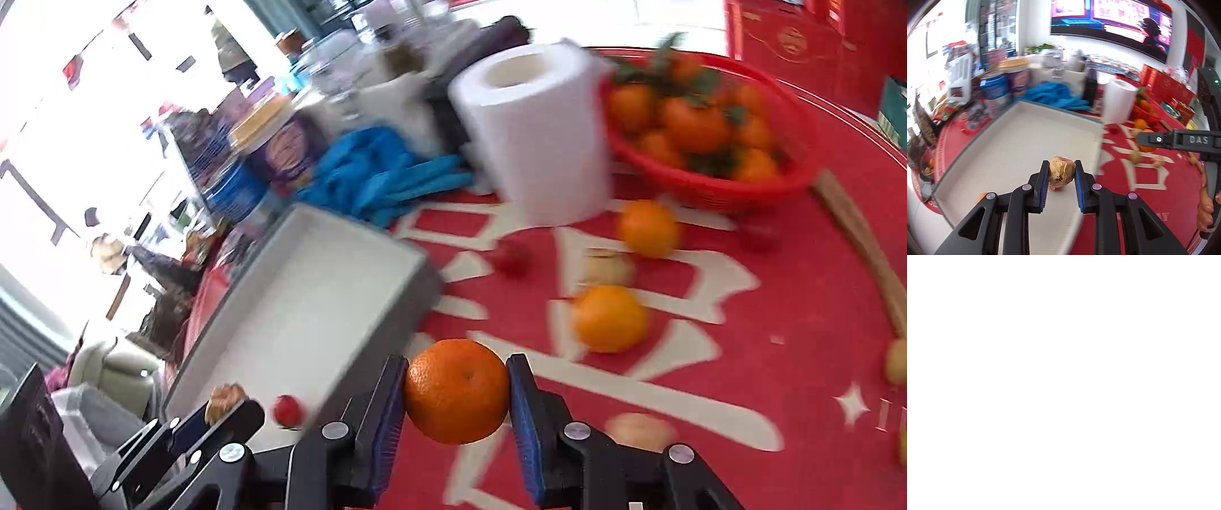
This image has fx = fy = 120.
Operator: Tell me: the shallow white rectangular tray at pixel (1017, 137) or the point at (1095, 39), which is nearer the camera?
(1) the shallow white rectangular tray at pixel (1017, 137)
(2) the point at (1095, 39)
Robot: (1) the shallow white rectangular tray at pixel (1017, 137)
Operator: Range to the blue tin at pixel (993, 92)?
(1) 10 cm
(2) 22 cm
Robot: (2) 22 cm
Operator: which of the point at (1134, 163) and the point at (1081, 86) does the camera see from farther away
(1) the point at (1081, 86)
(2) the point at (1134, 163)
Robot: (1) the point at (1081, 86)
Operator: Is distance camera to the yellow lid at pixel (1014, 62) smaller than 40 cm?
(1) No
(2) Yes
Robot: (2) Yes
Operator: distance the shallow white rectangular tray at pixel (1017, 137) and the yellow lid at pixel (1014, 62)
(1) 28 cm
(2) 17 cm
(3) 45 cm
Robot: (2) 17 cm
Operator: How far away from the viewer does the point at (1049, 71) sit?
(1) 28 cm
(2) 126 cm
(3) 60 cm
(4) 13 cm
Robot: (1) 28 cm
